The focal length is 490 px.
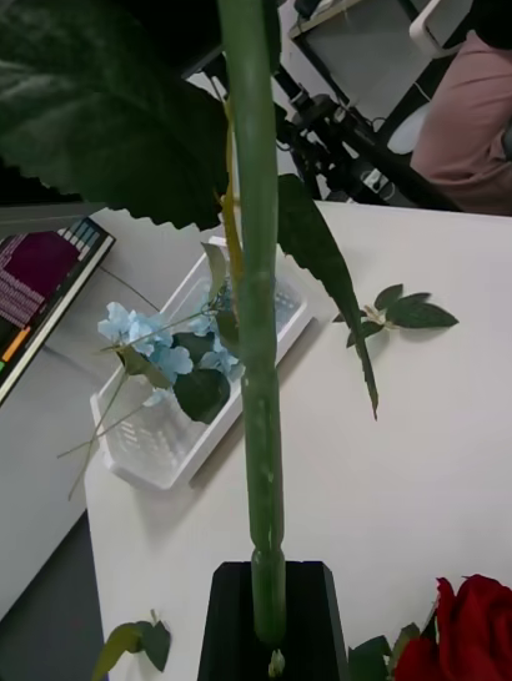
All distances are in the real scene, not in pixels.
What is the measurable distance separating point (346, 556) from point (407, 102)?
2.637m

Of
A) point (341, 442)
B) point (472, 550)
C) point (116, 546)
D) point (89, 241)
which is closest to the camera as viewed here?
point (472, 550)

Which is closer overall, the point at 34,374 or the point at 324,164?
the point at 324,164

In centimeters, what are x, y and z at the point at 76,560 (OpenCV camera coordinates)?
(-94.3, 116.1, 259.7)

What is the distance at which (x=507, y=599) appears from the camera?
0.310 meters

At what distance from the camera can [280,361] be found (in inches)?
27.16

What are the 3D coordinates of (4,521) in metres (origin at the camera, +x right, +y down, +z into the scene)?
(-1.300, 0.940, 2.548)

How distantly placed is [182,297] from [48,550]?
2.450 metres

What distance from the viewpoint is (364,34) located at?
7.250 feet

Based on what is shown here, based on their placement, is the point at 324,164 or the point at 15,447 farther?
the point at 15,447

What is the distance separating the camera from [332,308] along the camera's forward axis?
0.700m

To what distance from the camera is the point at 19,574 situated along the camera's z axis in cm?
269.9

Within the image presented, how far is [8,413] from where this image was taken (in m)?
2.348

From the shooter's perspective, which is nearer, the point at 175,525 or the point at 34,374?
the point at 175,525

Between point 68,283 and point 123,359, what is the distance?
4.698 ft

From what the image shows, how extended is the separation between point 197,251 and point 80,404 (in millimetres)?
976

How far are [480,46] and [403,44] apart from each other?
1.590 metres

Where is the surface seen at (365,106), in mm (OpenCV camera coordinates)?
(569, -1223, 2522)

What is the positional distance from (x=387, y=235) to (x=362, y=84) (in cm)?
208.5

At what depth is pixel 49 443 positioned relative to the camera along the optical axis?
2.504 meters

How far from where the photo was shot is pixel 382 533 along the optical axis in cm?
44.3

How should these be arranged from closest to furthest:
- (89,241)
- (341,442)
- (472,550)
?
(472,550) < (341,442) < (89,241)

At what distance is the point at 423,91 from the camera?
2.471 metres
